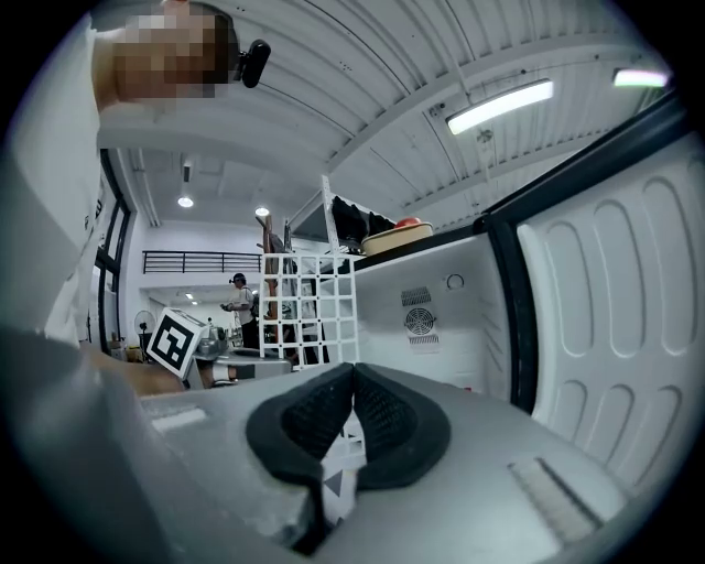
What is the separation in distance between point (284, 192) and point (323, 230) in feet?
4.38

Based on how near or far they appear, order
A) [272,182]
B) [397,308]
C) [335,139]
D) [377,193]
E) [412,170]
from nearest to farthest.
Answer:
[397,308] < [335,139] < [272,182] < [412,170] < [377,193]

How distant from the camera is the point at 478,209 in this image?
10.903 ft

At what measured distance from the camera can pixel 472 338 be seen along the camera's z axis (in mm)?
388

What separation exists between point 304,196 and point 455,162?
2435mm

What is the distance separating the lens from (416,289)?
48.5 cm

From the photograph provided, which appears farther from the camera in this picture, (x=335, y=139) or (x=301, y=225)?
(x=335, y=139)

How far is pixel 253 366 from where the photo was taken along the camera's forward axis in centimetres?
18.3

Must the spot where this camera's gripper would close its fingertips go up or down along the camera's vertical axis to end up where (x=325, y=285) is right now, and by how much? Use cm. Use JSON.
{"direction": "up", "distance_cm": 4.4}

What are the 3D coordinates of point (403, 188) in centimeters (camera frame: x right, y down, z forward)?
(87.3, -164.7, 264.9)

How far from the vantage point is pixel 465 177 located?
239.8 cm

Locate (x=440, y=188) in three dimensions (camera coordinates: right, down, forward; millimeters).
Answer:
(1643, -1787, 2736)

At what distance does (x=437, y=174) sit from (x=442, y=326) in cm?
292.6

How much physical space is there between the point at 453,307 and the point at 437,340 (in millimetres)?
107

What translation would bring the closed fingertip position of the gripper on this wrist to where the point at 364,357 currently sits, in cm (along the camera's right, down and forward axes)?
(3.9, 19.2, 40.6)

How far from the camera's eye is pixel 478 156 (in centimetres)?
185.4

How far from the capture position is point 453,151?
179.3cm

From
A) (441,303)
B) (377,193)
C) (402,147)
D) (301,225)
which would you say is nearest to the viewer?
(441,303)

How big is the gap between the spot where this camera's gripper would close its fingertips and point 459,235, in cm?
26.4

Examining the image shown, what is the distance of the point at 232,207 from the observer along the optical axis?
7.124 feet

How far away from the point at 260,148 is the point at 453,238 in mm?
2087

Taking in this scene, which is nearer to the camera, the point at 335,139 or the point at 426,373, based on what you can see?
the point at 426,373

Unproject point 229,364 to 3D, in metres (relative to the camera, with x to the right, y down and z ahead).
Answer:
(-0.155, 0.102, 0.166)

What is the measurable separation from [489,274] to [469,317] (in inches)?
8.48

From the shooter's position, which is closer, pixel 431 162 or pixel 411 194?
pixel 431 162

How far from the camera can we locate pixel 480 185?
7.754 feet

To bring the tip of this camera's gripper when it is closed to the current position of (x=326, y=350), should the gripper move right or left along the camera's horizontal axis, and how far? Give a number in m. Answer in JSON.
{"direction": "left", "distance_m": 0.063}
